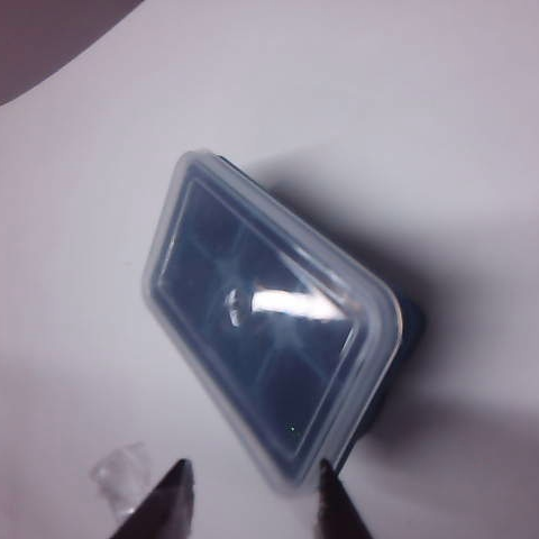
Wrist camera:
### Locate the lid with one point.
273,316

